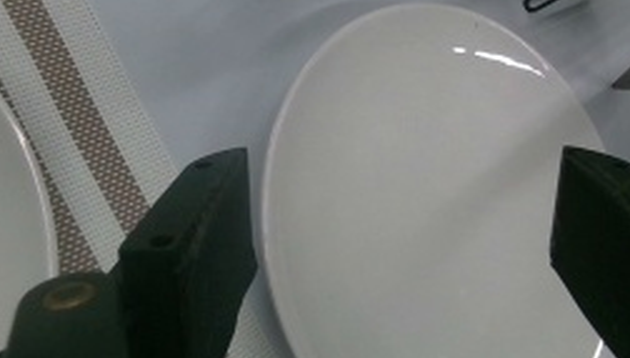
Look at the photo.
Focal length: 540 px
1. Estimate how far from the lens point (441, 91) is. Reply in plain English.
Point (441, 91) sits about 25.6 centimeters away.
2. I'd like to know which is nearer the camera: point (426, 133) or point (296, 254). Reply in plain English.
Point (296, 254) is the nearer one.
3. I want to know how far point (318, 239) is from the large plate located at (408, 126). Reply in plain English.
About 7.2 centimeters, straight-line.
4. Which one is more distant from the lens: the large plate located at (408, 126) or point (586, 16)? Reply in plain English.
My answer is point (586, 16).
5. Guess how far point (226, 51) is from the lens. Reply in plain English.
I'd say 22.1 centimeters.
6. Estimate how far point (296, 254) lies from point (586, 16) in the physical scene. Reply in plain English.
It comes to 27.9 centimeters.
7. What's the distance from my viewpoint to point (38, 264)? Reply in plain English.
The depth is 16.0 centimeters.
